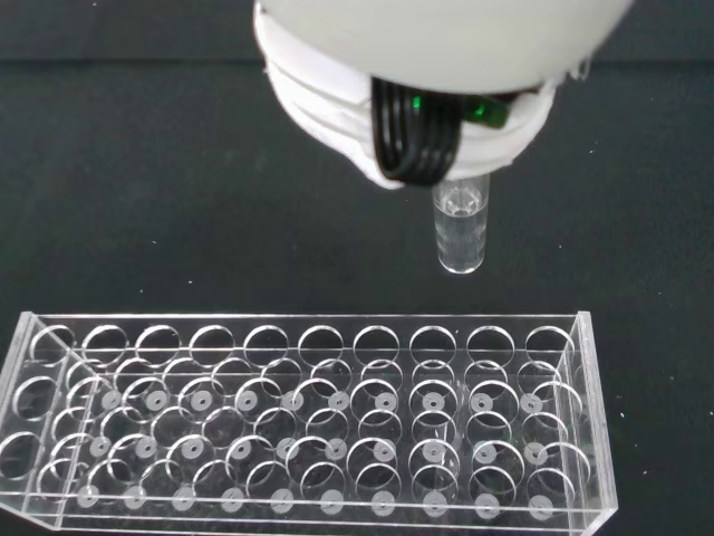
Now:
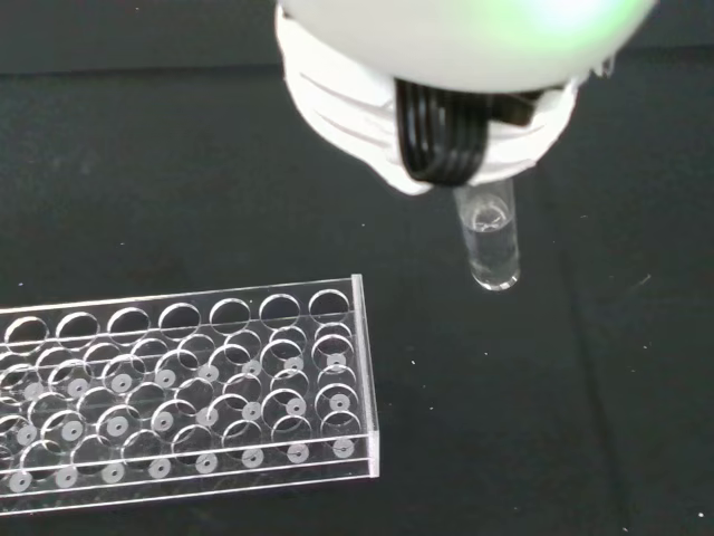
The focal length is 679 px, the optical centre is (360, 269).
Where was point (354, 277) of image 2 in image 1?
[577, 315]
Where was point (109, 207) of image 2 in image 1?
[282, 208]
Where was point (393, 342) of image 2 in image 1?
hidden
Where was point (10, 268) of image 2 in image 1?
[181, 265]
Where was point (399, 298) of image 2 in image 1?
[604, 337]
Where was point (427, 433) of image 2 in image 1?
[641, 503]
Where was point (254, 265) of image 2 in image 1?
[435, 283]
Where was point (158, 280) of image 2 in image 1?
[332, 291]
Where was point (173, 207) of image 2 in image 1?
[348, 212]
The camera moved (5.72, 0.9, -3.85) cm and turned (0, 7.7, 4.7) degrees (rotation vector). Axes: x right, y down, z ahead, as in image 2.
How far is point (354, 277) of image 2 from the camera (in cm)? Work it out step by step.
In image 1: (577, 315)
Lens distortion: small
Corrected for the turn = (577, 315) rotated by (0, -7.7, -4.7) degrees = (483, 300)
Parallax in x = 483 - 354 = 129 px
Pixels from centre = 483 - 360 = 123 px
Depth = (focal length · move right - pixels from centre · move ahead) / parallax = (679 · 5.72 - 123 · (-3.85)) / 129 = (3883.88 - (-473.55)) / 129 = 4357.43 / 129 = 33.8 cm
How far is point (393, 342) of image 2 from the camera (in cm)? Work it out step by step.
In image 1: hidden, so can't triangulate
Depth ≈ 39.7 cm
